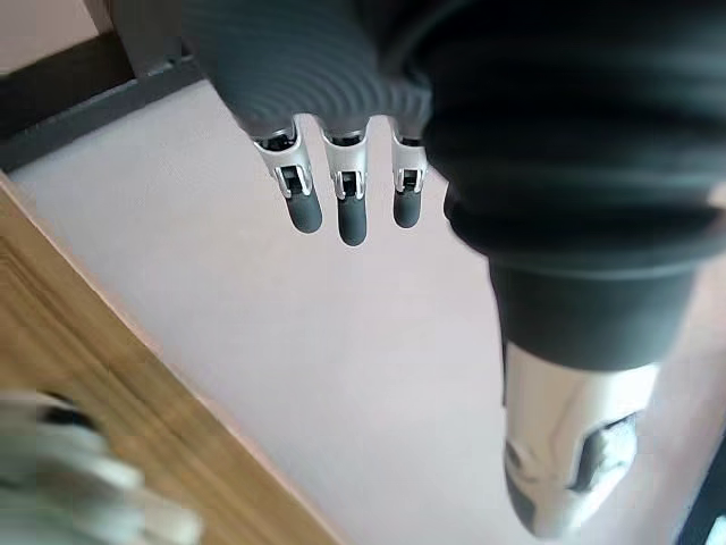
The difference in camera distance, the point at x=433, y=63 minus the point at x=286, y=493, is -7.3 cm.
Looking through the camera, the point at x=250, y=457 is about 12.4 cm away.
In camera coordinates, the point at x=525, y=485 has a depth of 8.1 cm.
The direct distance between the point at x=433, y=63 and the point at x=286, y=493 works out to 14.4 cm.
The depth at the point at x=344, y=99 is 7.2 cm.
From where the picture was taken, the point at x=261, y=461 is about 13.8 cm away.
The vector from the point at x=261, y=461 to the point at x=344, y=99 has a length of 13.4 cm.
